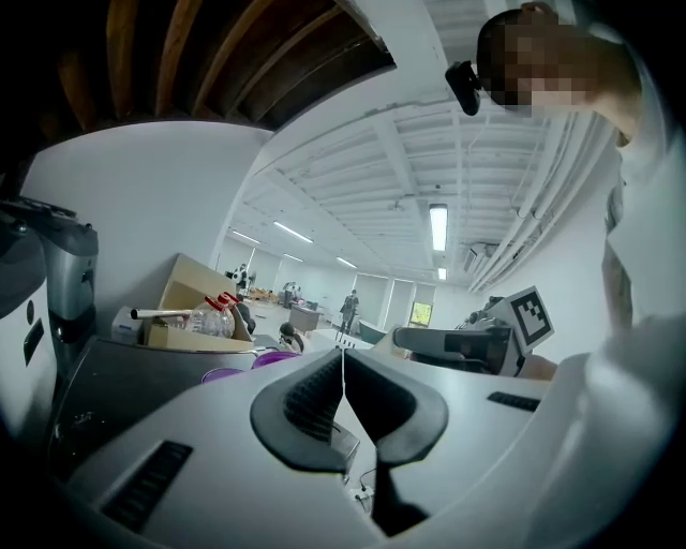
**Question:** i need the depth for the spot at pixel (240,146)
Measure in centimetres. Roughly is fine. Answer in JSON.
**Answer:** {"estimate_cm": 111}

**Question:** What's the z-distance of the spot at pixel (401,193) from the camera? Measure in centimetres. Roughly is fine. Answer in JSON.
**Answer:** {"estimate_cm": 198}

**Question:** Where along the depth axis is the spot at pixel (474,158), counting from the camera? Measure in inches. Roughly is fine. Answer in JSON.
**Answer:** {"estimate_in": 42}

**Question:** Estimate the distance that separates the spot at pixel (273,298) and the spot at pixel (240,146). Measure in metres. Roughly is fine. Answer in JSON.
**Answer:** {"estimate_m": 4.58}

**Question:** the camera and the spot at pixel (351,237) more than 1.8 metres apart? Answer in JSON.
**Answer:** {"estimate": true}

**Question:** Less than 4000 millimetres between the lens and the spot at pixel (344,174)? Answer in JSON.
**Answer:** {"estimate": true}

